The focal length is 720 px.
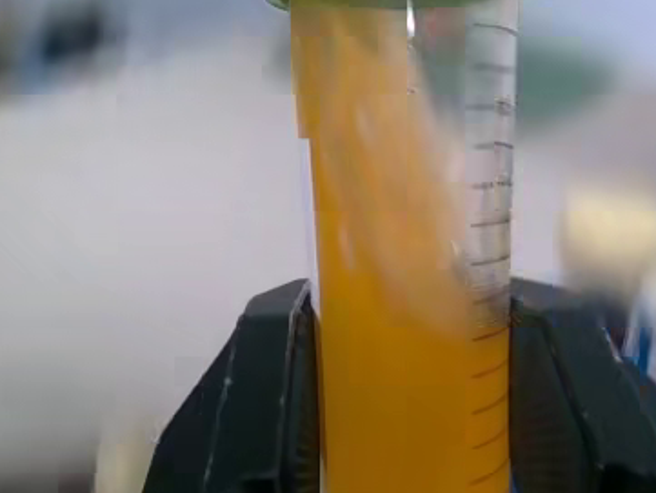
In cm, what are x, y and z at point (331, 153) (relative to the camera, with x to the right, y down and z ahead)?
(0.1, -1.1, 8.4)

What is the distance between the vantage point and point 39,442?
30.6cm

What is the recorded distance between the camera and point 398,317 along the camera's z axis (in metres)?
0.085

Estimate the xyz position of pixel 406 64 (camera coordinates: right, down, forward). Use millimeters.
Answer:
(8, -19, 79)

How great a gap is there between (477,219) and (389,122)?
0.015 metres

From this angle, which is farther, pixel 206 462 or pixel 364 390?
pixel 364 390

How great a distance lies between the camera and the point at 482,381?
0.089 metres

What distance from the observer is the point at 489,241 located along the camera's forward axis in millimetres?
86

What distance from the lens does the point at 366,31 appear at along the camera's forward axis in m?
0.079

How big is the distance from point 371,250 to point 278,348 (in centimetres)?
1.6

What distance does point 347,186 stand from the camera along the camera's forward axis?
3.28 inches

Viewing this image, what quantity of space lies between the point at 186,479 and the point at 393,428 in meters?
0.032

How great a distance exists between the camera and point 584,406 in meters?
0.069

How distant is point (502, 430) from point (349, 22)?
5.5cm

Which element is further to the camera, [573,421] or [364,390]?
[364,390]

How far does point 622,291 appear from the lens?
0.757 ft

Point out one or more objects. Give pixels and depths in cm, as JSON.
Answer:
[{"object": "yellow test tube", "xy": [409, 406], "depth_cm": 8.7}]
